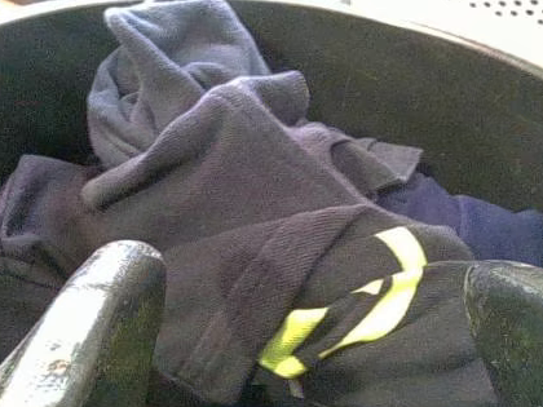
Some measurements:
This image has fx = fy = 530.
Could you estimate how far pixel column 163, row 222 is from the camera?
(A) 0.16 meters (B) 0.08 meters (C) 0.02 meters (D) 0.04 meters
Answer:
(A) 0.16 meters
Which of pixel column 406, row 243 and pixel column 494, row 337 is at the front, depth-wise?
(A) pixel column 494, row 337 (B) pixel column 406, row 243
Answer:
(A) pixel column 494, row 337
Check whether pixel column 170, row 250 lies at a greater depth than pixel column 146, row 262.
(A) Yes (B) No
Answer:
(A) Yes
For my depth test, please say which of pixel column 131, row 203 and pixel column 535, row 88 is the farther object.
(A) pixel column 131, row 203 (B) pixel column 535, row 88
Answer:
(B) pixel column 535, row 88
